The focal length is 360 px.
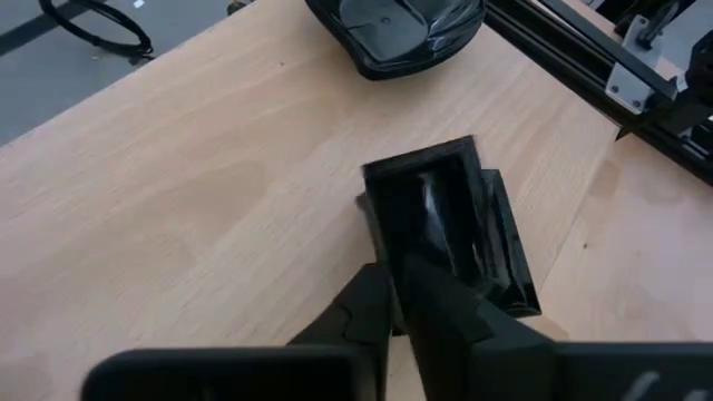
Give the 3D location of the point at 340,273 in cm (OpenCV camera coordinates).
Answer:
(-0.7, 2.5, 13.0)

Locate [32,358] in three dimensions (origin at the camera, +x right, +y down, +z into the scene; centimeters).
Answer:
(-9.2, 4.3, 10.1)

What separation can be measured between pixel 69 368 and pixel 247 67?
0.123 metres

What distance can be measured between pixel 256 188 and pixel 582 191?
15.3 cm

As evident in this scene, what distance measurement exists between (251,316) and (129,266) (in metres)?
0.042

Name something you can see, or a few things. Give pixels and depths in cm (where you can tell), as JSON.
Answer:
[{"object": "rectangular black plate", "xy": [447, 223]}, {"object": "rounded black dish", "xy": [397, 32], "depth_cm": 15.4}]

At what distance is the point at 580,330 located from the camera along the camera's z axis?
0.307 m

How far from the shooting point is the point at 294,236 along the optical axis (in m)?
0.131

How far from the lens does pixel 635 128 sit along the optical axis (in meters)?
0.416

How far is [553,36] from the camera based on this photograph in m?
0.428

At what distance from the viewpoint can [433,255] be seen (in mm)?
110

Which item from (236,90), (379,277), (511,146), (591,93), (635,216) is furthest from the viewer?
(591,93)

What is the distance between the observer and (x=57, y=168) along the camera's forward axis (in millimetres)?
121

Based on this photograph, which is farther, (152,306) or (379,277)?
(152,306)

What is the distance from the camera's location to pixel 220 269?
0.398 ft

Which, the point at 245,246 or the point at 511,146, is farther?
the point at 511,146

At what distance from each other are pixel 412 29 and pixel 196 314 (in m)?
0.140

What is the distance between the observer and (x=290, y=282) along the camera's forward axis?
0.410ft
